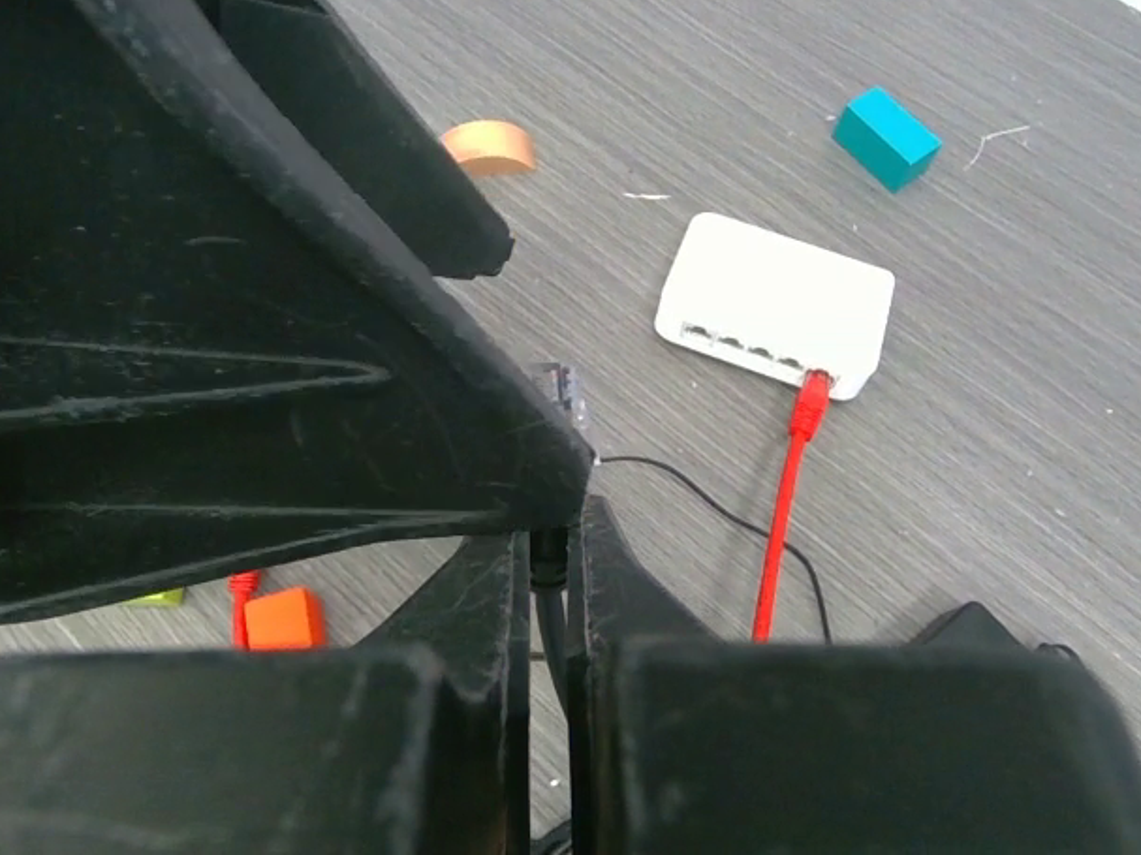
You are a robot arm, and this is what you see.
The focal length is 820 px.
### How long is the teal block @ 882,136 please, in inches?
2.1 inches

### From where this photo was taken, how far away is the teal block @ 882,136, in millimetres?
429 millimetres

